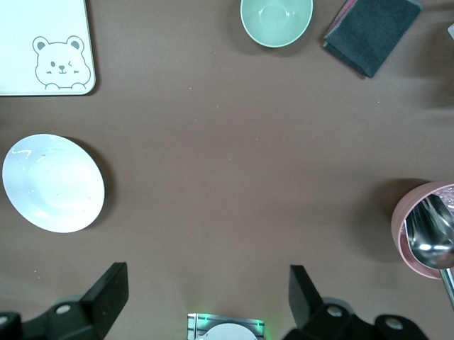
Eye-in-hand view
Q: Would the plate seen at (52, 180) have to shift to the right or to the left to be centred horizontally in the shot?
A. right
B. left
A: A
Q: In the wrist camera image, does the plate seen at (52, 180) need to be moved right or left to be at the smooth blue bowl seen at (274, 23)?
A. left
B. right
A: B
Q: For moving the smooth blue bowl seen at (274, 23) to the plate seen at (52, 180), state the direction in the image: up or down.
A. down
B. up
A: A
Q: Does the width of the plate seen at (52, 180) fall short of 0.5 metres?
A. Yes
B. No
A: A
